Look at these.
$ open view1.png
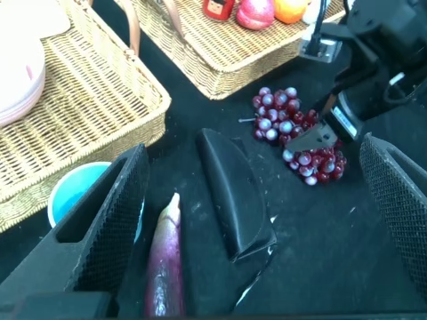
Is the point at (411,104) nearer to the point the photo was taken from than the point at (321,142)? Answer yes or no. no
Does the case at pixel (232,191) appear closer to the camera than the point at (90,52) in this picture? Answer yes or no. yes
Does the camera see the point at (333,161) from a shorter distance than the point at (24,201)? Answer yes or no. no
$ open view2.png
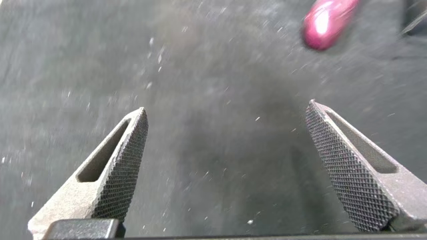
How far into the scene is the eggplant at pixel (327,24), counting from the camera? 21.5 cm
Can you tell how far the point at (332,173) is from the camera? 10.4 cm
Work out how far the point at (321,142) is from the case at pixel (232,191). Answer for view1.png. 12.5 cm
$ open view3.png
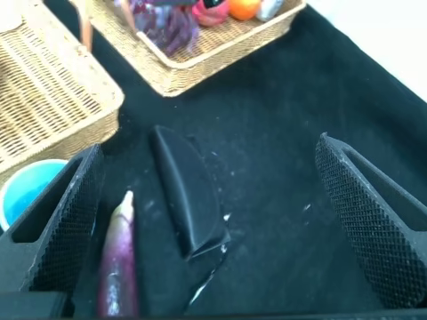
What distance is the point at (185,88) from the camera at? 47.5 cm
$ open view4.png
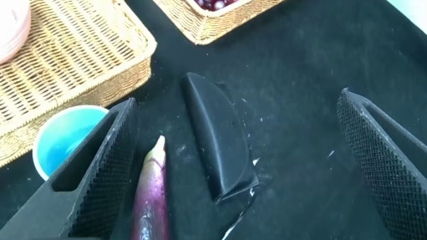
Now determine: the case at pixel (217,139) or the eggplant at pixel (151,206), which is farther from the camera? the case
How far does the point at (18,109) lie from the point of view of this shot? 32.2 cm
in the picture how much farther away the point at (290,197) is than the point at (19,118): 11.7 cm
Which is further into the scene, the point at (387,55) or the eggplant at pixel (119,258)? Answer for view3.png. the point at (387,55)
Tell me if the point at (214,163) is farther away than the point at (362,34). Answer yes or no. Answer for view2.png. no
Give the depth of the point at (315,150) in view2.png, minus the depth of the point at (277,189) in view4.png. -17.9 cm
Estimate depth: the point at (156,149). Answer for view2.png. 20.1 cm
